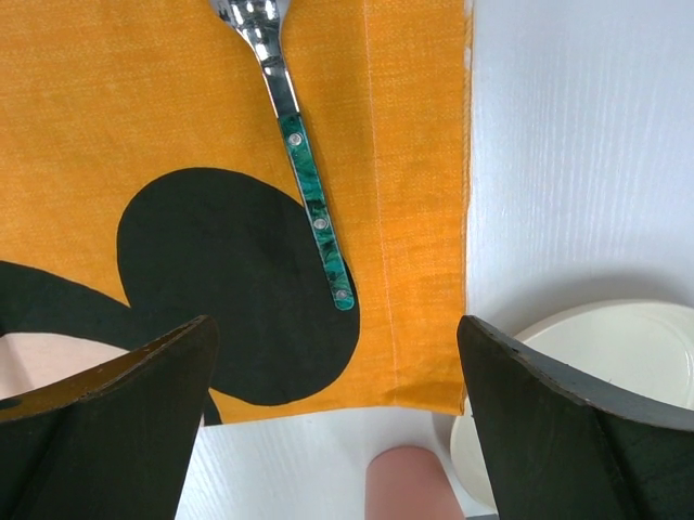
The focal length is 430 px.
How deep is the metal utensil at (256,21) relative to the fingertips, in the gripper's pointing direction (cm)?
Approx. 12.1 cm.

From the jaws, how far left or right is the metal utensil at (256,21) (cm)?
About 3.6 cm to the left, I think.

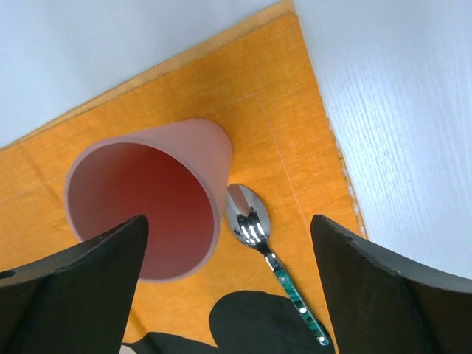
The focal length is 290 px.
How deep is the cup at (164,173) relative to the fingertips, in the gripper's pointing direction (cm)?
Approx. 8.0 cm.

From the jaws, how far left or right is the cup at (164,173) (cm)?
About 5.6 cm to the left, I think.

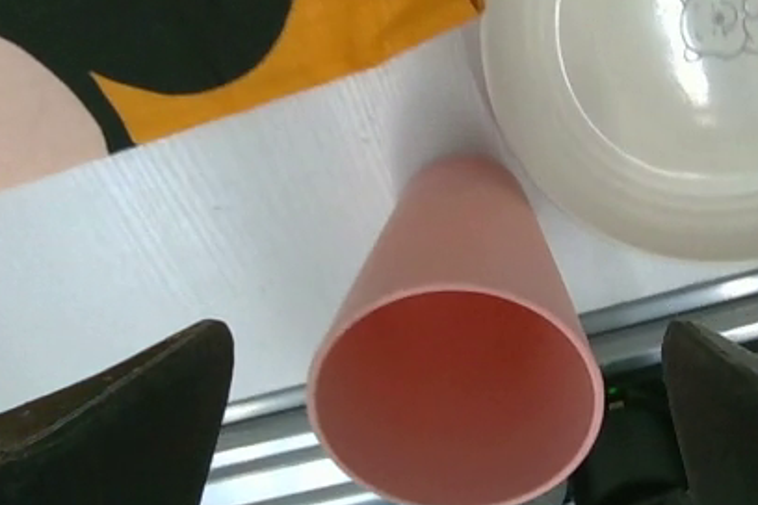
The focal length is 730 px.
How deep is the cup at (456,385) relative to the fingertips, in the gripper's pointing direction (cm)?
Approx. 4.3 cm.

